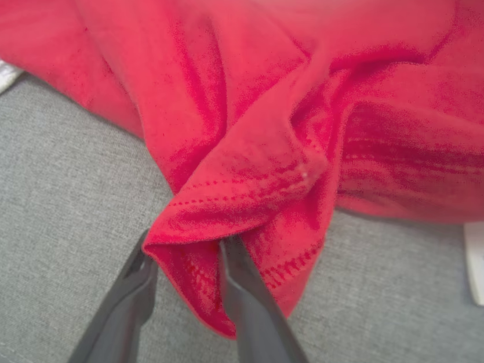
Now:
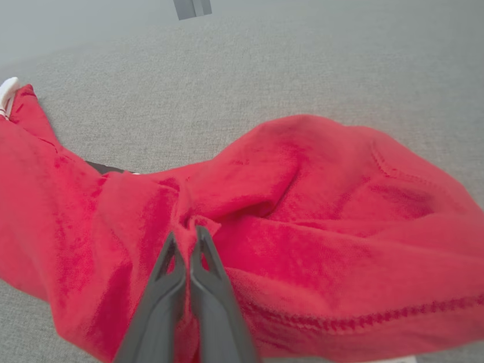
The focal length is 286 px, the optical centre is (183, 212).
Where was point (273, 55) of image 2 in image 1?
out of view
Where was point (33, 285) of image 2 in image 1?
[100, 99]
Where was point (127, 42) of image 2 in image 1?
out of view
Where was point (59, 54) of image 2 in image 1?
out of view
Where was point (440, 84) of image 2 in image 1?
out of view
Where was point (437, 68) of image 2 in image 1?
out of view
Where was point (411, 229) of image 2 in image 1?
out of view
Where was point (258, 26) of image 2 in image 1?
out of view
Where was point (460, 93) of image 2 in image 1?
out of view
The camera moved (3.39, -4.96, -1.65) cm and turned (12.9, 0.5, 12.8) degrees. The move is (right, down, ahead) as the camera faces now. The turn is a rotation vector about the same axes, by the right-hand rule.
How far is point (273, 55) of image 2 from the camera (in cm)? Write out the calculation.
In image 1: out of view, so can't triangulate
Depth ≈ 22.1 cm
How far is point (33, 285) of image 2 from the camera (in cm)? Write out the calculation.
In image 1: (100, 99)
Lens distortion: small
Corrected for the turn = (100, 99) rotated by (-12.9, -0.5, -12.8) degrees = (87, 188)
Shift in y = 188 - 285 = -97 px
Pixels from centre = 188 - 212 = -24 px
Depth = (focal length × move down - pixels from centre × move ahead) / shift = (286 × (-4.96) - (-24) × (-1.65)) / (-97) = (-1418.56 - 39.6) / (-97) = -1458.16 / (-97) = 15.0 cm
